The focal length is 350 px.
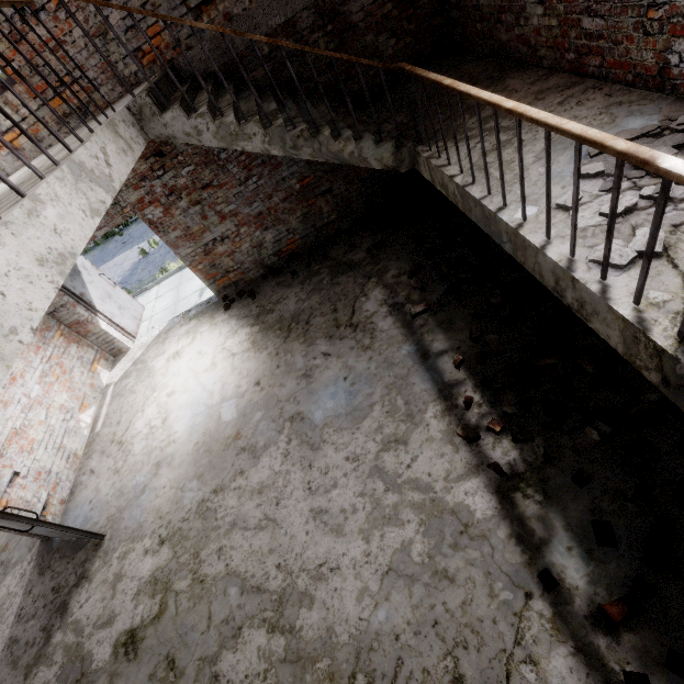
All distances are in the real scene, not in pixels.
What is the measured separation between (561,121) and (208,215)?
593cm

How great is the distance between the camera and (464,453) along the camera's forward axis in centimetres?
355

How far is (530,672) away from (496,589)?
0.50m

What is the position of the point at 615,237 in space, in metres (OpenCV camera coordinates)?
(1.71, -0.65, 2.20)

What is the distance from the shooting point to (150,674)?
354 cm

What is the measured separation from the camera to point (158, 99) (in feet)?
11.7

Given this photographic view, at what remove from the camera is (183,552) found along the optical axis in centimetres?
423

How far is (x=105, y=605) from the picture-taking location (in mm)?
4248

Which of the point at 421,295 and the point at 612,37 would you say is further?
the point at 421,295

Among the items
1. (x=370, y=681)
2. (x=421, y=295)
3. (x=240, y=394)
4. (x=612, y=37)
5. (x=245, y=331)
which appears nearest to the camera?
(x=370, y=681)

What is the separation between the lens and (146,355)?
7515 mm

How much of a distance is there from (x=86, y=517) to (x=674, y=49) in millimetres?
8387

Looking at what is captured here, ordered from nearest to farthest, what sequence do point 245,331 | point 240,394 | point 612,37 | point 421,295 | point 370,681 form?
point 370,681, point 612,37, point 421,295, point 240,394, point 245,331

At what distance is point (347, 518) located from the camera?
366 cm

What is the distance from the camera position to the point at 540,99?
139 inches

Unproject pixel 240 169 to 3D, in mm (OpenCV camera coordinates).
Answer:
(-1721, -2934, 6006)

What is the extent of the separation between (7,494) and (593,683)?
705 centimetres

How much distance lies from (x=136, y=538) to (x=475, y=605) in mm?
4269

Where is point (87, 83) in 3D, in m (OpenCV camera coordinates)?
(-3.50, -3.55, 4.86)

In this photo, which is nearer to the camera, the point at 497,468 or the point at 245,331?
the point at 497,468

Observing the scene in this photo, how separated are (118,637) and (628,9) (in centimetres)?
769

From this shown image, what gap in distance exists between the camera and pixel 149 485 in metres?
5.15
